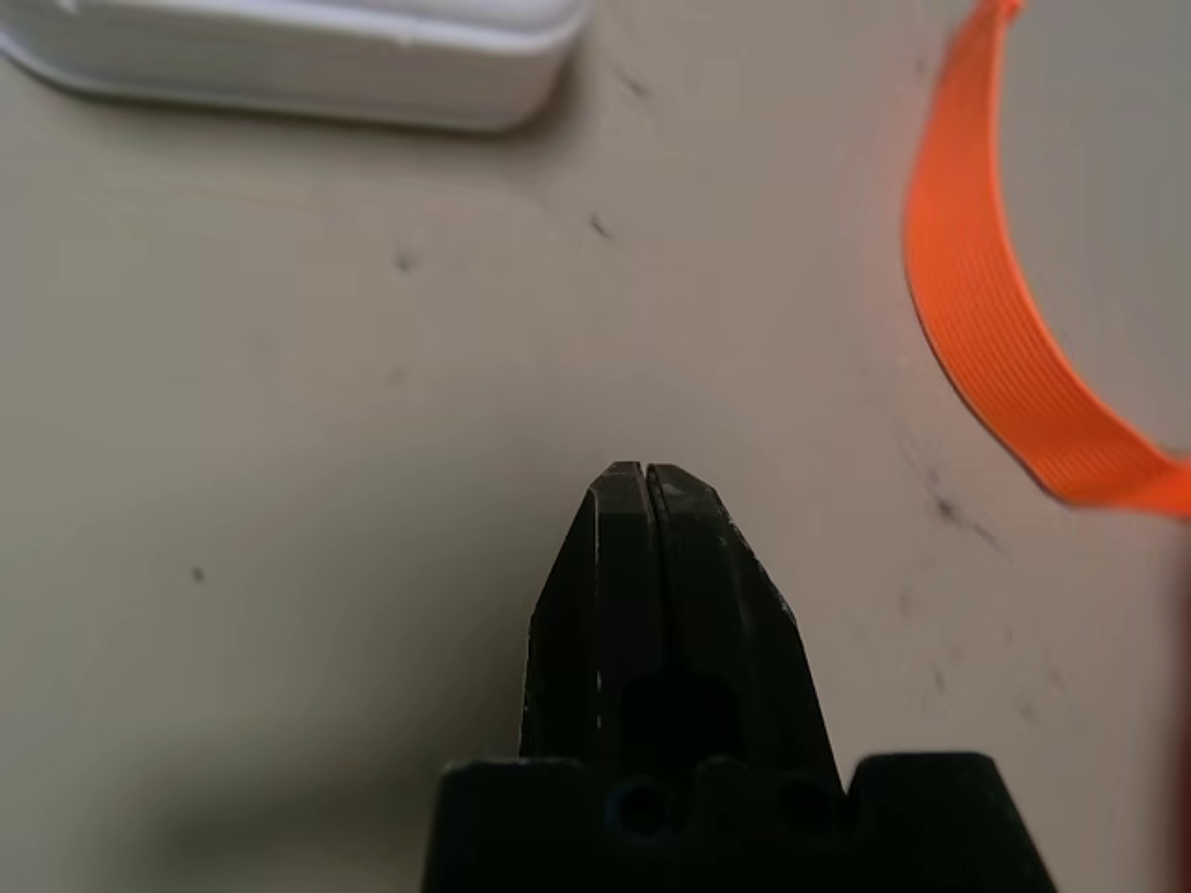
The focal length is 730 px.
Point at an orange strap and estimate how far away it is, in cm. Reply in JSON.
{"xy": [985, 281], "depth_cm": 15.3}
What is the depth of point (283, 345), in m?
0.124
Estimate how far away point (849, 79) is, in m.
0.163
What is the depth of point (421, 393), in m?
0.126
